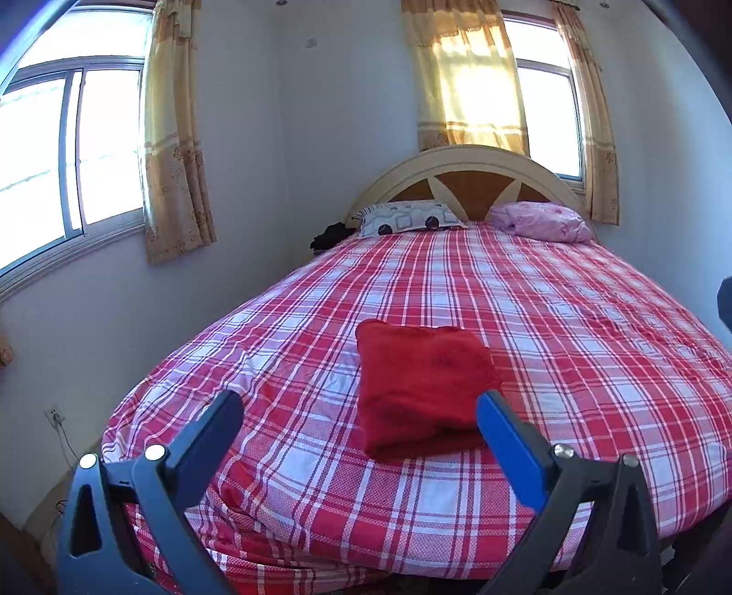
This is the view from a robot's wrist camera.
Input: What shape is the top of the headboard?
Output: It is a rounded arch.
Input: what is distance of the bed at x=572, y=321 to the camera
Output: ~478 millimeters.
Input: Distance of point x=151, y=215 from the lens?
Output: ~959 millimeters.
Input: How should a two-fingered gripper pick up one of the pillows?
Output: Pinch a soft edge or corner.
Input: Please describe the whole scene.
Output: This is a bright bedroom with pale walls, two windows and yellowish patterned curtains. A large bed with a plaid cover fills most of the view, with two pillows by the headboard and a folded cloth lying on top. Parts of two robot grippers or similar tools show at the bottom of the picture.
